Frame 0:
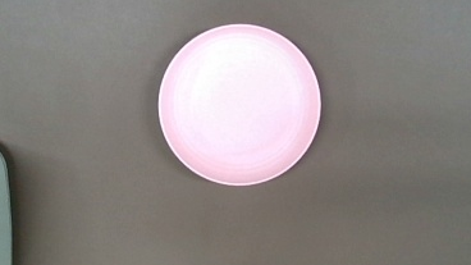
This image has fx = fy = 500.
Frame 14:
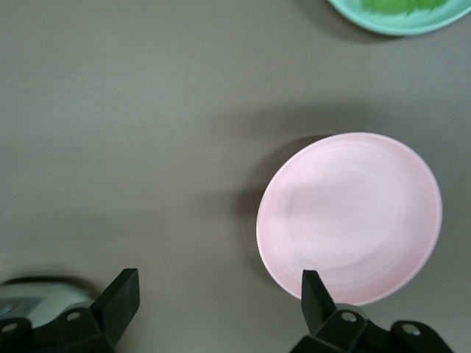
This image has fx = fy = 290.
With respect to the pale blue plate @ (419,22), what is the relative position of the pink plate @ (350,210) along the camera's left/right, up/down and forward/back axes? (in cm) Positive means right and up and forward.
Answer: (-4.6, -18.6, +5.3)
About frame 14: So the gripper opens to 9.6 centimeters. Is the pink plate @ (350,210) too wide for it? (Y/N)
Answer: Y
